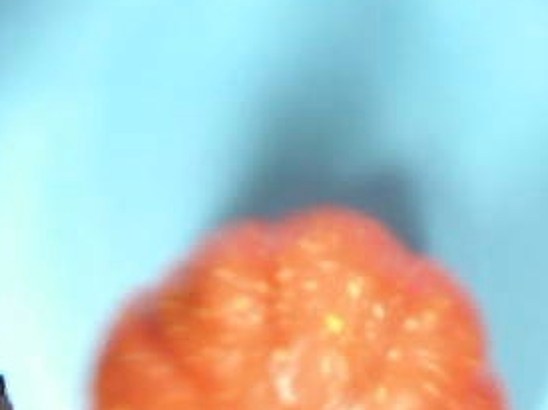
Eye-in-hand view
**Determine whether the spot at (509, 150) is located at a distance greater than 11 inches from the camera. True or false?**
false

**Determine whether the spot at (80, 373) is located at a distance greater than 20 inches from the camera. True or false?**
false

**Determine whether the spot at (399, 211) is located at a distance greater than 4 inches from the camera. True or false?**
true

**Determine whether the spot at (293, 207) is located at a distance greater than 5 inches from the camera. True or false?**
true

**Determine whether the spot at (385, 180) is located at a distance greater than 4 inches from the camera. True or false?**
true

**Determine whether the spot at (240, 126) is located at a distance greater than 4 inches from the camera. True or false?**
true

